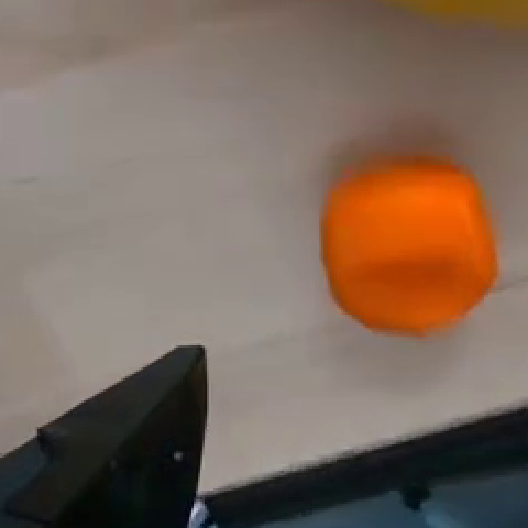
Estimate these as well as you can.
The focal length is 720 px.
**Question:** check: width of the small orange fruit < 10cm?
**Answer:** yes

